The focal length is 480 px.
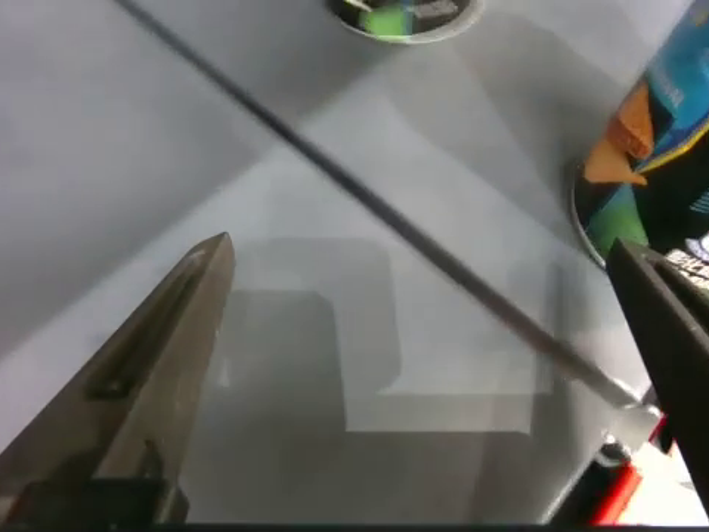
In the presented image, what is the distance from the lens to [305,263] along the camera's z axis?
149 mm

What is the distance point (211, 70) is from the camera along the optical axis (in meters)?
0.188

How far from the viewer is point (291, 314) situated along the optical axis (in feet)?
0.466

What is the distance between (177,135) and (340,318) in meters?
0.090

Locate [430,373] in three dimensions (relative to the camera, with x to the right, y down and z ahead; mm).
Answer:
(21, 30, 132)

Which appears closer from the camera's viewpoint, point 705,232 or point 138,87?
point 705,232

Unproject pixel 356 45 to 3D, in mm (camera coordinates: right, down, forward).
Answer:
(1, -86, 192)

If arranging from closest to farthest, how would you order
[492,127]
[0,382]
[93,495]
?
[93,495] < [0,382] < [492,127]

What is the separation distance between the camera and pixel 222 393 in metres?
0.133

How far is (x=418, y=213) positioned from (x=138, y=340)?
0.312 ft

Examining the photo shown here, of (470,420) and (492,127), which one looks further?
(492,127)

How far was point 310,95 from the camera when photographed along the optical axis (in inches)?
7.13

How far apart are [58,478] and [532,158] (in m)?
0.154

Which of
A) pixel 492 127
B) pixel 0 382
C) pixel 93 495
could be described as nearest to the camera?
pixel 93 495

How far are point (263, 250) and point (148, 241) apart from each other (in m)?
0.036

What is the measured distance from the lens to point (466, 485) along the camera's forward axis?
0.119 metres

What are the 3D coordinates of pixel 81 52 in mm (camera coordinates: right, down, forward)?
(-103, -81, 193)

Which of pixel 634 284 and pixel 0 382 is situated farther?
pixel 0 382

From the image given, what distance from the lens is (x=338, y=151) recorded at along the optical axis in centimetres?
16.9

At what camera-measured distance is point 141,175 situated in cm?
16.7

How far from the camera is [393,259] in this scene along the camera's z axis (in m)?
0.149

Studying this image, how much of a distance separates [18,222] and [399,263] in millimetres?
120

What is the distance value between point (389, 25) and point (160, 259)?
4.84 inches
